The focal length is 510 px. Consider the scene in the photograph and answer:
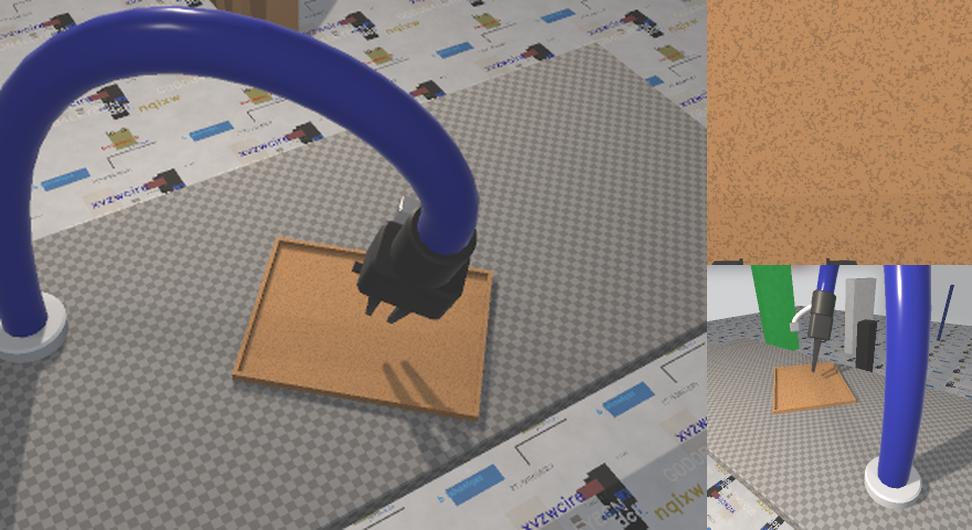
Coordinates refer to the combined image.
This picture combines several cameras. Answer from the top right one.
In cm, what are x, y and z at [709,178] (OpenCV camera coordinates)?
(-4.0, 1.4, 15.4)

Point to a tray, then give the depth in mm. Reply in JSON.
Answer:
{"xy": [782, 129], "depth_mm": 150}

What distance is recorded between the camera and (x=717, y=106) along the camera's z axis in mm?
153

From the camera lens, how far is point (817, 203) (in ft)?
0.490

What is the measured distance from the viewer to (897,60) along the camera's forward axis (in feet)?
0.471

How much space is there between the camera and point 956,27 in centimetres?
14.1

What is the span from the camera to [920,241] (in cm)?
14.5

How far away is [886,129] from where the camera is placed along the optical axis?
145mm

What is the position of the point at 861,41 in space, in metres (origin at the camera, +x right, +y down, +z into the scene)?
(0.006, -0.026, 0.145)

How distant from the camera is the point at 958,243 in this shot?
5.67 inches

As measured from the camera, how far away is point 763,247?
0.501 ft
